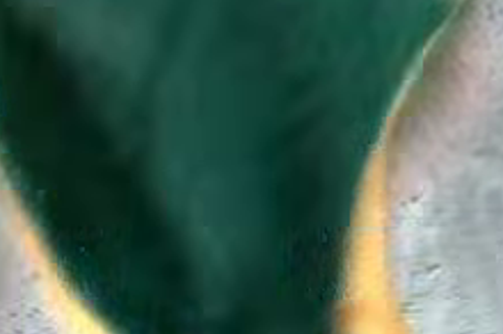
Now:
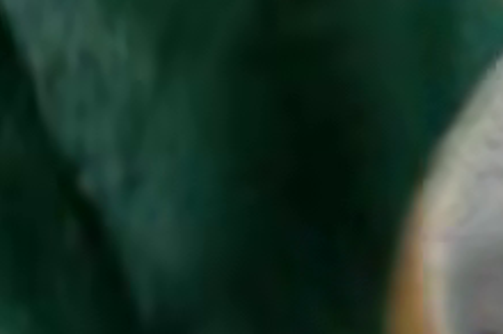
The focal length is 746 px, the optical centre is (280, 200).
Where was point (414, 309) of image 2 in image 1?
[371, 260]
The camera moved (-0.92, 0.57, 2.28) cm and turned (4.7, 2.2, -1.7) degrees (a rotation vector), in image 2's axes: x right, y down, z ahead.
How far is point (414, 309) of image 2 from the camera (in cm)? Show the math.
Match in image 1: (371, 260)
Lens distortion: small
Corrected for the turn = (371, 260) rotated by (-4.7, -2.2, 1.7) degrees = (340, 324)
Parallax in x = 340 - 414 = -74 px
Pixels from centre = 340 - 280 = 60 px
Depth = (focal length * move right - pixels from centre * move ahead) / parallax = (746 * (-0.92) - 60 * 2.28) / (-74) = (-686.32 - 136.8) / (-74) = -823.12 / (-74) = 11.1 cm
